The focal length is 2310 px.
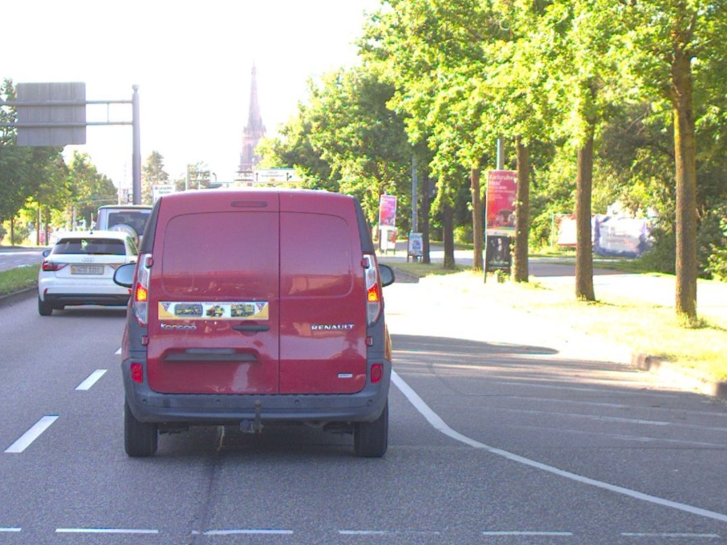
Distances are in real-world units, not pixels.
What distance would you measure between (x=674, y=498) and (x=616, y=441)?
3643mm

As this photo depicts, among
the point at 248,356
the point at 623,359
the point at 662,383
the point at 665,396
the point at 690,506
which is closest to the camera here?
the point at 690,506

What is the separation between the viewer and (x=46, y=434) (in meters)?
17.1

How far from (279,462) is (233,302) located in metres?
1.46

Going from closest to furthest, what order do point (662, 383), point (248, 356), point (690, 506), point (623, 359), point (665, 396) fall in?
point (690, 506)
point (248, 356)
point (665, 396)
point (662, 383)
point (623, 359)

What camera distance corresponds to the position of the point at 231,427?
14176 mm

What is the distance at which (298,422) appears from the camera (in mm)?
14216

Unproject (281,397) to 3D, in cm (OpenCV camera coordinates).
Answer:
(-50, 77, 1420)

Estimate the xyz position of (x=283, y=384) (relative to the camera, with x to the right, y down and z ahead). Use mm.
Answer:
(-498, 686, 14241)

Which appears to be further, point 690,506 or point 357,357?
point 357,357

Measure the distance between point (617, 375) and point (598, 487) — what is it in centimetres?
1153

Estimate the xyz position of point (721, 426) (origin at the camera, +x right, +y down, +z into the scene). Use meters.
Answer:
(2.88, 1.23, 18.69)

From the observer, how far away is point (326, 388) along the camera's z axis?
46.8 ft

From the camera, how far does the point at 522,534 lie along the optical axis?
11.8 meters

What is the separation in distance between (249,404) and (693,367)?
11.6 meters

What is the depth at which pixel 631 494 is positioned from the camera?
13.7 meters

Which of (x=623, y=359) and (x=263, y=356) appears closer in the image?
(x=263, y=356)

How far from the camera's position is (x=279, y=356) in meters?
14.2

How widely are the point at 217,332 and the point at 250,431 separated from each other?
2.09 ft

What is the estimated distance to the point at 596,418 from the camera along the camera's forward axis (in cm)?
1924

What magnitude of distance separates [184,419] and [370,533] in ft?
8.91

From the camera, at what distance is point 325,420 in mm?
14266

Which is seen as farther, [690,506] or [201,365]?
[201,365]
